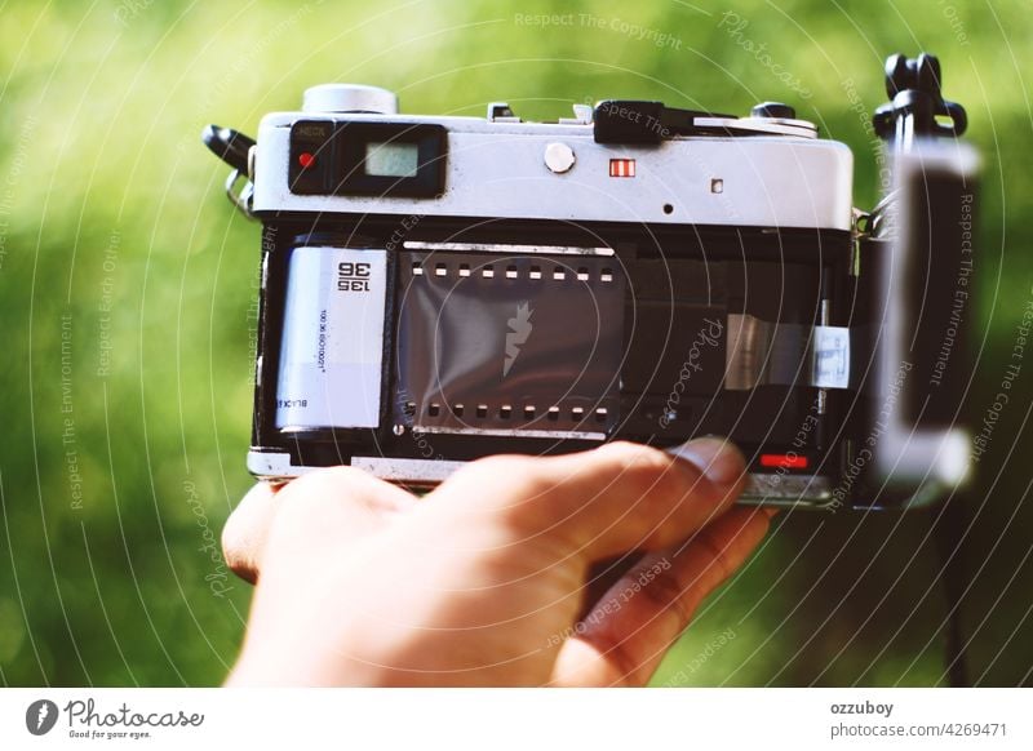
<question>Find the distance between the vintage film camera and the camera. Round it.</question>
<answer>36 cm</answer>
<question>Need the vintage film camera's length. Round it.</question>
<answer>15 cm</answer>
